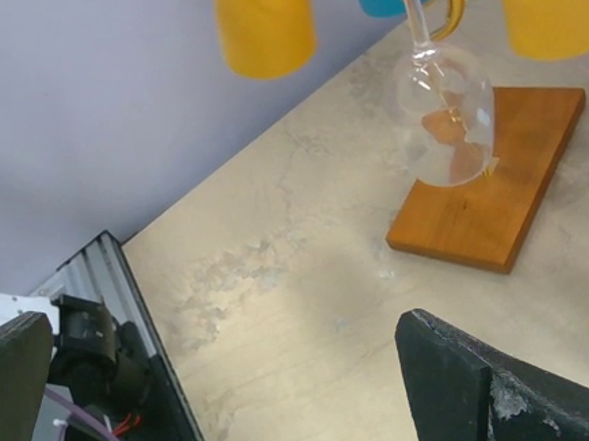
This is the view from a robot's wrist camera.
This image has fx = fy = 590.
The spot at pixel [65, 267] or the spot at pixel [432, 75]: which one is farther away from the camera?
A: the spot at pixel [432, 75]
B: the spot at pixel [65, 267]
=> B
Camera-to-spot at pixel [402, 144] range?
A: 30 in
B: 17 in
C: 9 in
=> B
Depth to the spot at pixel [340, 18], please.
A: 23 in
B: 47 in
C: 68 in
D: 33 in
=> D
